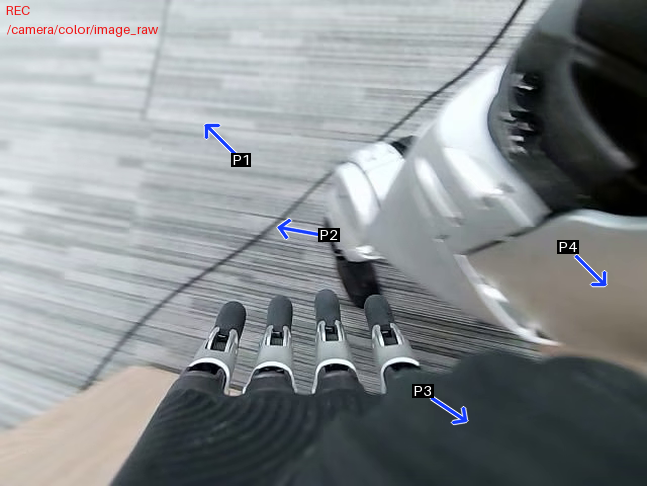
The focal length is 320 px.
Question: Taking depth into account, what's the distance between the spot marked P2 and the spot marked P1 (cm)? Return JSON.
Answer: {"estimate_cm": 28.3}

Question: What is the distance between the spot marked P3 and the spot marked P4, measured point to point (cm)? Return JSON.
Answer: {"estimate_cm": 11.1}

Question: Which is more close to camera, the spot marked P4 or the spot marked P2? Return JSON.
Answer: {"estimate": "spot marked P4"}

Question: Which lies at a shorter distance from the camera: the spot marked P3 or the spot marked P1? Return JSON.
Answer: {"estimate": "spot marked P3"}

